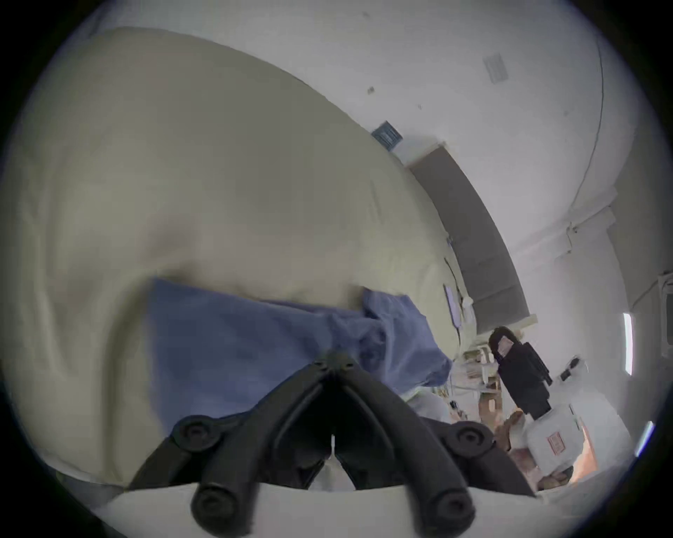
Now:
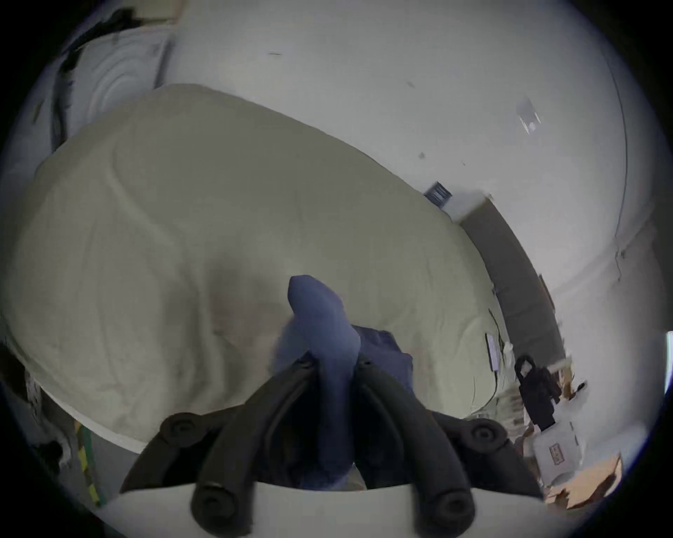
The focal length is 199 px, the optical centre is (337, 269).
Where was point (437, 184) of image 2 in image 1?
[387, 124]
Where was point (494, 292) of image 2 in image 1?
[449, 241]
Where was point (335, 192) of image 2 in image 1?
[259, 105]
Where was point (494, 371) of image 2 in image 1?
[456, 327]
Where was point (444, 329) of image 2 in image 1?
[400, 275]
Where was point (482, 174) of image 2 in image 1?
[438, 122]
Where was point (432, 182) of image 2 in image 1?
[381, 121]
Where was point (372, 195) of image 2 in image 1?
[308, 117]
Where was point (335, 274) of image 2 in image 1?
[237, 188]
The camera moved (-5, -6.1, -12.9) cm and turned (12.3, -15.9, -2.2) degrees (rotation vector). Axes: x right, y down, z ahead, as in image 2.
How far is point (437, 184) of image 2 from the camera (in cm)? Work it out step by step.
In image 1: (387, 124)
Lens distortion: too large to triangulate
Depth by eye ≈ 111.4 cm
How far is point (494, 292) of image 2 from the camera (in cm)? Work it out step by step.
In image 1: (449, 241)
Lens distortion: too large to triangulate
Depth by eye ≈ 84.3 cm
